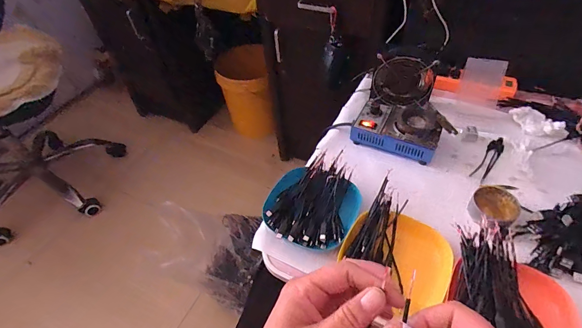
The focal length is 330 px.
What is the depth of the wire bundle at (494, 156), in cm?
58.8
